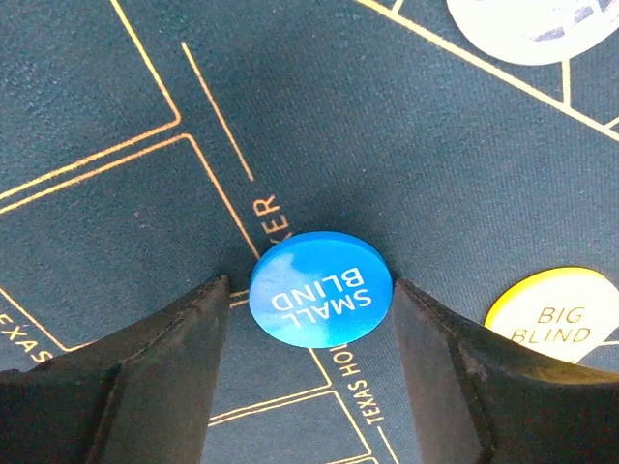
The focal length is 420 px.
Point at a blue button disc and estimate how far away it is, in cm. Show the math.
Pixel: (321, 277)
Endpoints: (250, 289), (392, 289)
Apparent span = 392 - 250 = 142 px
True span: about 4.8 cm
Depth = focal length * true span / apparent span = 420 * 4.8 / 142 = 14.2 cm
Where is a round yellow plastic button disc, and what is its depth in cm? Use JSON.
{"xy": [557, 313], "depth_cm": 15.6}
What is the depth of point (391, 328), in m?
0.163
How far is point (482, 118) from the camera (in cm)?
11.7
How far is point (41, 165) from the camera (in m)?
0.119
